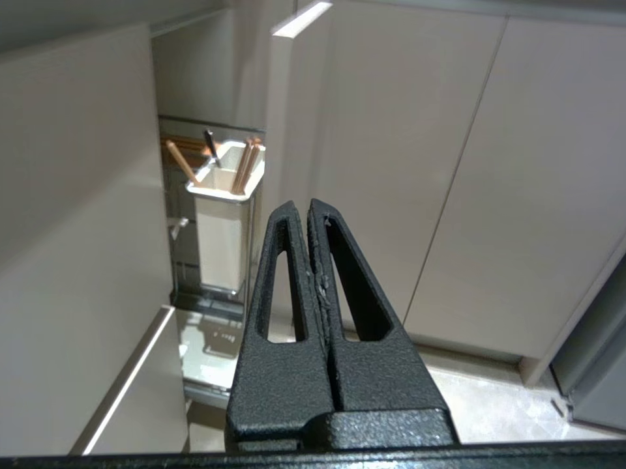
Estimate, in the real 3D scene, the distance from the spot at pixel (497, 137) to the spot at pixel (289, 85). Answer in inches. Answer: Around 19.4 inches.
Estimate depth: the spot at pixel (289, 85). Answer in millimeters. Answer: Around 384 millimeters.
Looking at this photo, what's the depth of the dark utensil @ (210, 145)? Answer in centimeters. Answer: Around 61.4 centimeters.
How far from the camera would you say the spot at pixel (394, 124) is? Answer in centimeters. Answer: Around 76.1 centimeters.
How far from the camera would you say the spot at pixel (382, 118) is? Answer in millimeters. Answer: Around 760 millimeters.
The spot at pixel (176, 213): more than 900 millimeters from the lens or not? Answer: No.
